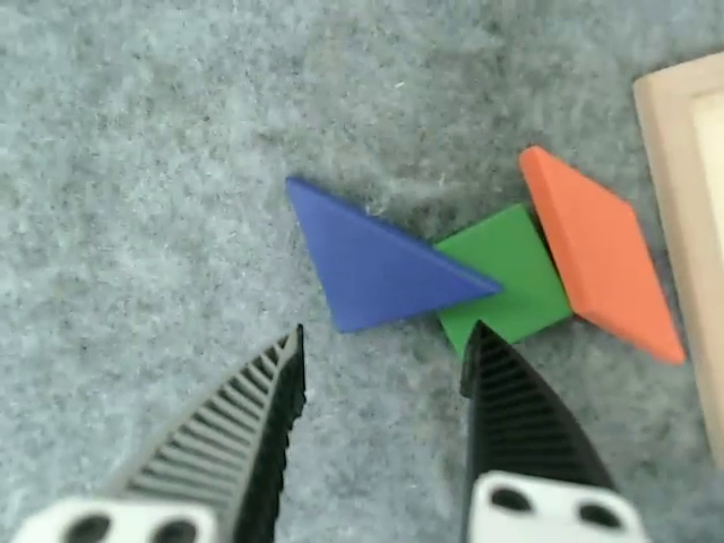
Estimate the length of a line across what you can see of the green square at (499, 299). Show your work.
True size ≈ 3.6 cm
Opposite edges: (470, 226), (517, 342)
Apparent size = sqrt((517 - 470)^2 + (342 - 226)^2) = 125 px
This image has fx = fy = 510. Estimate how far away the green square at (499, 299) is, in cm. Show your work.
Distance from the camera = focal length * true size / apparent size = 510 * 3.6 / 125 = 14.7 cm
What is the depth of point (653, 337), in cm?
14.5
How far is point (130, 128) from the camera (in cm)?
15.6
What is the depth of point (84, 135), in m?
0.156
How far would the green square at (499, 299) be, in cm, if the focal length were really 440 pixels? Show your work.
Distance from the camera = focal length * true size / apparent size = 440 * 3.6 / 125 = 12.7 cm
